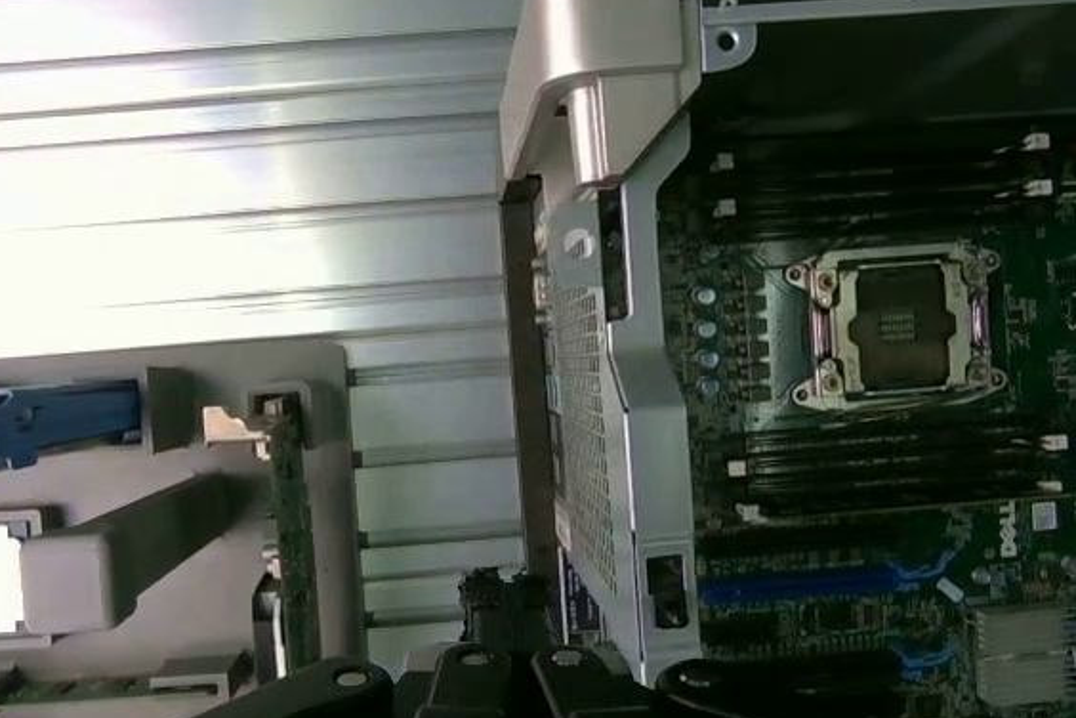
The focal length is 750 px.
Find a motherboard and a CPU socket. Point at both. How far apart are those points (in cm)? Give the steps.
Motherboard: pixel (870, 285), depth ≈ 34.6 cm
CPU socket: pixel (899, 337), depth ≈ 34.6 cm
Difference across the image ≈ 2.7 cm
Depth difference = 34.6 - 34.6 = 0.0 cm
Distance = √(difference across the image² + depth difference²) = √(2.7² + 0.0²) = 2.7 cm
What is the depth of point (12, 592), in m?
0.345
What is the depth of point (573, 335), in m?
0.268
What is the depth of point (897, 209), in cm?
34.5
